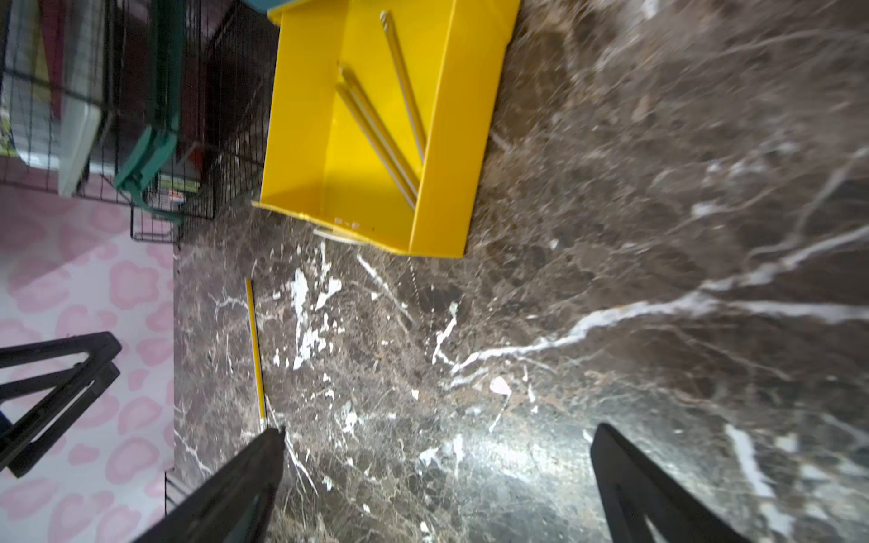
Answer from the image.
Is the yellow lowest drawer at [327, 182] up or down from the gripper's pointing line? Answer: It's up in the gripper's frame.
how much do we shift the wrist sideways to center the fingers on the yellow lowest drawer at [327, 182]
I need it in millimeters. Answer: 107 mm to the left, approximately.
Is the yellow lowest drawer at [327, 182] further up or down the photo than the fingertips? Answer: In the photo, the yellow lowest drawer at [327, 182] appears further up.
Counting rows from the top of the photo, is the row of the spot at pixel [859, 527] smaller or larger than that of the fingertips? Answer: The row number is larger for the spot at pixel [859, 527].
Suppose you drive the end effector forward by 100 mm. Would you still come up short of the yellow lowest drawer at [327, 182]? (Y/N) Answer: Y.
